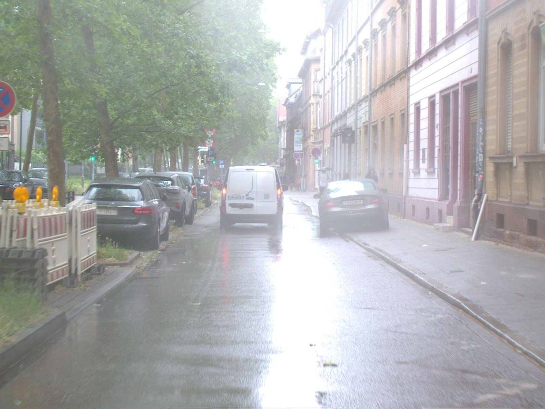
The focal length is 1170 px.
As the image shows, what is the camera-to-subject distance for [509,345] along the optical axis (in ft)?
34.8

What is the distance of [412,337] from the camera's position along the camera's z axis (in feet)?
36.6

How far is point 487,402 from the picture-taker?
26.5 feet

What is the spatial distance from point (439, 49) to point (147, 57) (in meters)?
8.14

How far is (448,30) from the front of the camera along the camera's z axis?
30961 millimetres

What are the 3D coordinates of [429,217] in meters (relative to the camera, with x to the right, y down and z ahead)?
(4.48, 0.37, 33.42)

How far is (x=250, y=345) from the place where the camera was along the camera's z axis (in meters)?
10.6

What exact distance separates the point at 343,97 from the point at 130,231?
49.5m

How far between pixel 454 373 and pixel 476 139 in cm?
1824

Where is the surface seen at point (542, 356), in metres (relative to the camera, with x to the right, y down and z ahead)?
(2.29, 1.28, 9.96)

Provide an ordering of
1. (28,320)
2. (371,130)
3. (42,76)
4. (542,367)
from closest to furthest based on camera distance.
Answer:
(542,367), (28,320), (42,76), (371,130)

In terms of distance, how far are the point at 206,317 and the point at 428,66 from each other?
76.0 feet

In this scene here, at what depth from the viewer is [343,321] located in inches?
489

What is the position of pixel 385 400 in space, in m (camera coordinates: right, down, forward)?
(0.78, 1.36, 8.14)

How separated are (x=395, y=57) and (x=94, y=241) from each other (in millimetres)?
28257

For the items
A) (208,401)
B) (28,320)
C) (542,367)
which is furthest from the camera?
(28,320)

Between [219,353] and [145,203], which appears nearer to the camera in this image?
[219,353]

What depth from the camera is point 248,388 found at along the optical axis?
856 centimetres

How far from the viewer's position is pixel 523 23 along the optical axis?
21.9 metres

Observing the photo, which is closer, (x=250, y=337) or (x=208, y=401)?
(x=208, y=401)

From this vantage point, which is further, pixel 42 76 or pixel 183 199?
pixel 183 199

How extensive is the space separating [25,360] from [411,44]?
30.4 metres

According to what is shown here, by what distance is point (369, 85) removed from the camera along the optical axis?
5359 centimetres
